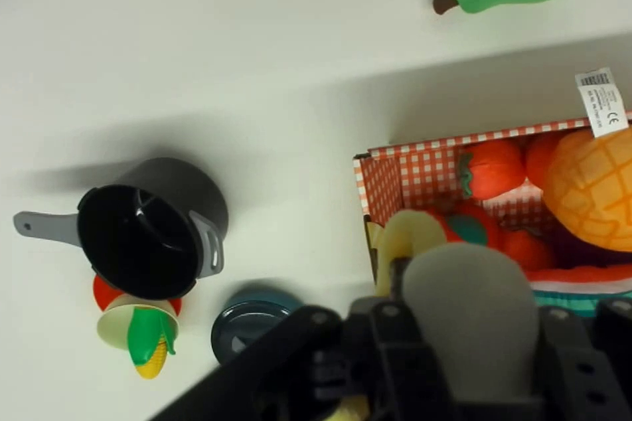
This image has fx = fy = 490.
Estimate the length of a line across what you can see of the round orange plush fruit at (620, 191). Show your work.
True size ≈ 8.5 cm
Edge pixels: (615, 132), (625, 251)
Apparent size = √((625 − 615)² + (251 − 132)²) = 119 px
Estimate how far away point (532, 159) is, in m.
0.401
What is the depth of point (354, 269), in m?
0.509
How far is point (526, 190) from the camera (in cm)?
44.8
